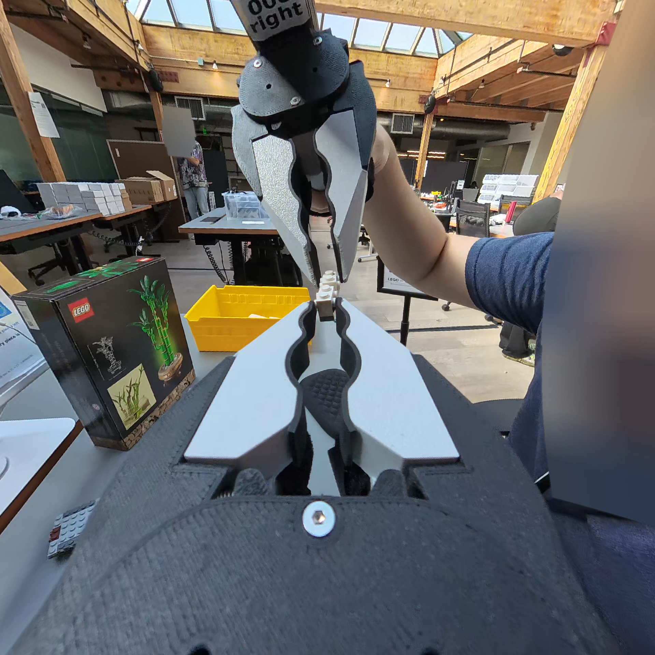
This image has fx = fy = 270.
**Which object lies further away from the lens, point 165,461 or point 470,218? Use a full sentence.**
Comparing point 165,461 with point 470,218, the object at greater depth is point 470,218.

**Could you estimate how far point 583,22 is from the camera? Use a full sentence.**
The camera's distance to point 583,22 comes out to 3.60 m.

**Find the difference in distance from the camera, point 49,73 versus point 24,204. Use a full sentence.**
In this image, point 49,73 is behind point 24,204 by roughly 1.89 m.

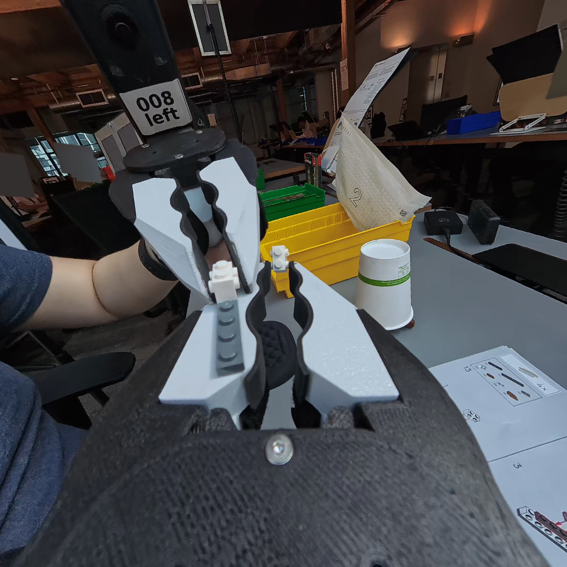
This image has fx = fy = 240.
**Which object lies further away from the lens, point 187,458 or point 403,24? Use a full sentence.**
Comparing point 187,458 with point 403,24, the object at greater depth is point 403,24.

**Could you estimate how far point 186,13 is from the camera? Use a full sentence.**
The camera's distance to point 186,13 comes out to 3.50 m.

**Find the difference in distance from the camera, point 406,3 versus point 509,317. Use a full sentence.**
In this image, point 406,3 is behind point 509,317 by roughly 4.20 m.

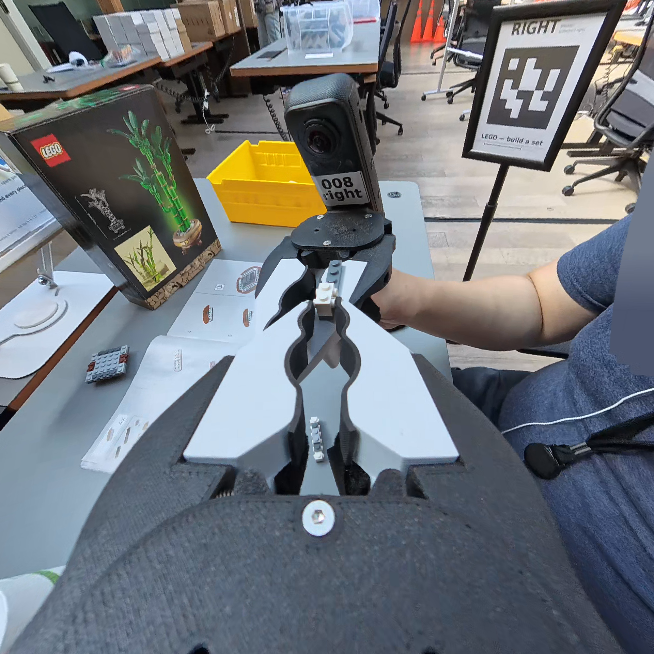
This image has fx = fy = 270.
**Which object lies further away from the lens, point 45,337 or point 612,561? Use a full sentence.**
Comparing point 45,337 with point 612,561, the object at greater depth is point 45,337.

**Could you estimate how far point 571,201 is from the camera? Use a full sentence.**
The camera's distance to point 571,201 comes out to 1.98 m.

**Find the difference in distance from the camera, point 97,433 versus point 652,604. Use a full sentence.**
In this image, point 97,433 is behind point 652,604 by roughly 0.14 m.

